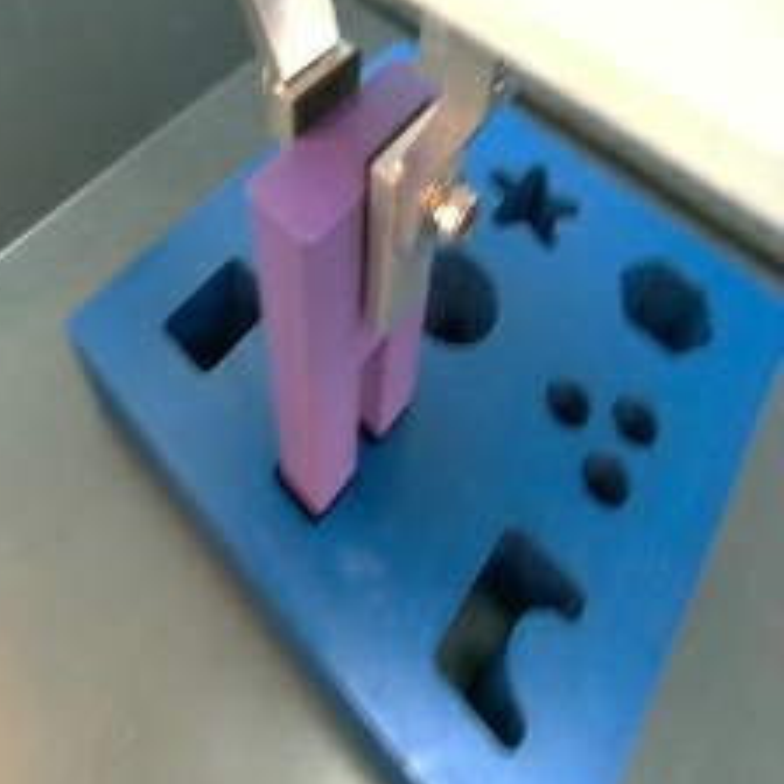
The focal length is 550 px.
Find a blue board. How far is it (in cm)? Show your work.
Pixel: (495, 600)
Edge pixels: (269, 611), (727, 259)
Span in the image = sqrt((727 - 269)^2 + (611 - 259)^2) = 578 px
True span ≈ 24.0 cm
Distance from the camera = focal length * true span / span in the image = 550 * 24.0 / 578 = 22.8 cm
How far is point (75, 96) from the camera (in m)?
0.312
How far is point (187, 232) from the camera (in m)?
0.248
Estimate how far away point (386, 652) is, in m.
0.173
